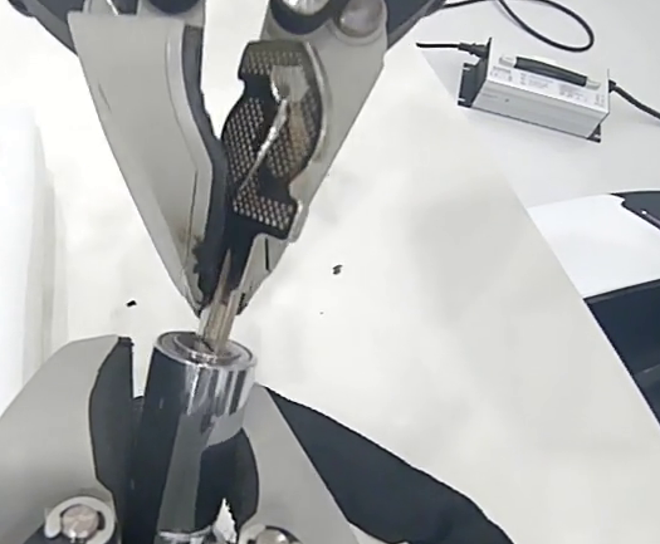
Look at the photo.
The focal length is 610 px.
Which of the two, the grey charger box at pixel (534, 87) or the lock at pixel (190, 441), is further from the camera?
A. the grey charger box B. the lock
A

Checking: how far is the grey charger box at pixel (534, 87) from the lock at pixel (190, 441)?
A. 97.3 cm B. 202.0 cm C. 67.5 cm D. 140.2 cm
D

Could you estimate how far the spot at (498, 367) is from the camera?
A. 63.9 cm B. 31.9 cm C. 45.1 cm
B

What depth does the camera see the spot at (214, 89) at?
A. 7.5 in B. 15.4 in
B

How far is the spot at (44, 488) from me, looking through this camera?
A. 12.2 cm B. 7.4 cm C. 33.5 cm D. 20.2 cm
B

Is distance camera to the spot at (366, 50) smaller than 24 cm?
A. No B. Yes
B

